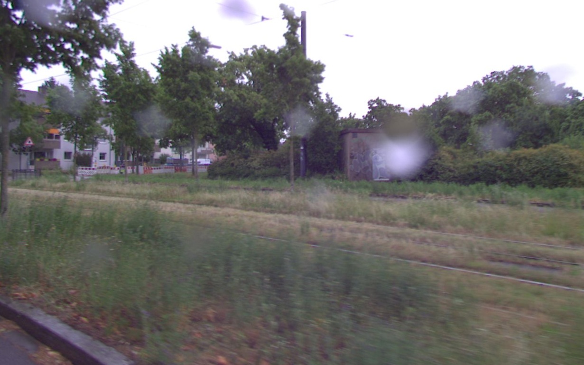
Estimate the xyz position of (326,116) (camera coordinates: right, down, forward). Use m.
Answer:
(2.19, -4.05, 29.70)

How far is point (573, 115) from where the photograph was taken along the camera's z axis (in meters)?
47.1

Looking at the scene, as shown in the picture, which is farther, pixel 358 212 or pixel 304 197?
pixel 304 197

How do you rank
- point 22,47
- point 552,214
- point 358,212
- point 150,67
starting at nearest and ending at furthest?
point 22,47 < point 552,214 < point 358,212 < point 150,67

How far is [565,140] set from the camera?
87.1 ft

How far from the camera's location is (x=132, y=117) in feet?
81.9

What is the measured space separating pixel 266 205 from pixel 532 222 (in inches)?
316

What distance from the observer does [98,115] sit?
2958 cm

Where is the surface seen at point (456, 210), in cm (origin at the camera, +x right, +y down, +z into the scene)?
(427, 72, 1212)

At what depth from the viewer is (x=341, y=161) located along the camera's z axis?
31392 millimetres

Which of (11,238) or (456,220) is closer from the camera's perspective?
(11,238)

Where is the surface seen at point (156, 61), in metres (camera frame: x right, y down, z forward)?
(-5.95, -5.20, 20.94)

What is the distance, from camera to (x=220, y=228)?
11597 millimetres

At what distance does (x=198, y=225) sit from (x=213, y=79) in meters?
11.6

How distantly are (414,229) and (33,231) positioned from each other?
7845mm

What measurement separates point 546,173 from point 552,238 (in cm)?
1335

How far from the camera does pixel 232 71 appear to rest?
119 feet

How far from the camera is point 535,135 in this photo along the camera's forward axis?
26972 millimetres

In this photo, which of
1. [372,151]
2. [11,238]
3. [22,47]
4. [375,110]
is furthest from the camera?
[375,110]

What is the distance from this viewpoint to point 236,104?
114 ft

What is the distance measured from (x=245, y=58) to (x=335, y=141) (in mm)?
15193

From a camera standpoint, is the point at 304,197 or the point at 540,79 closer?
the point at 304,197

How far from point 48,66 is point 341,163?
23.9 m
